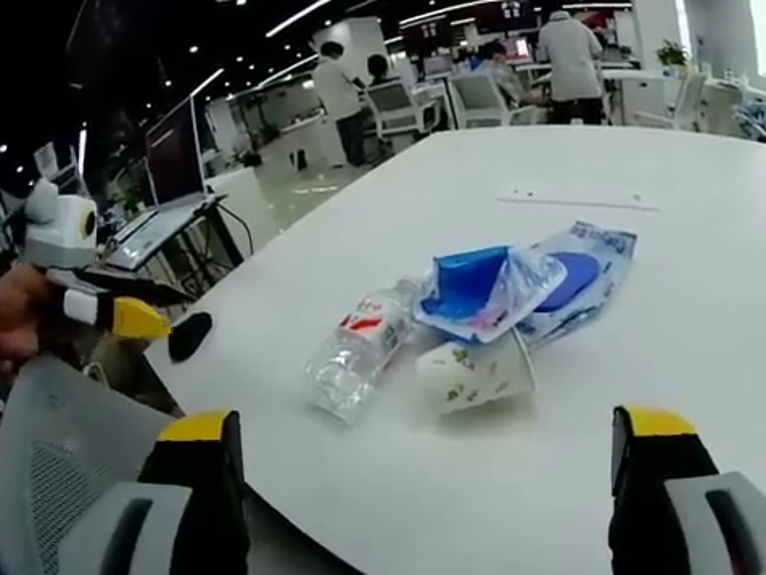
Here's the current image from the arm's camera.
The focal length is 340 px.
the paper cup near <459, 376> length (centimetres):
8.2
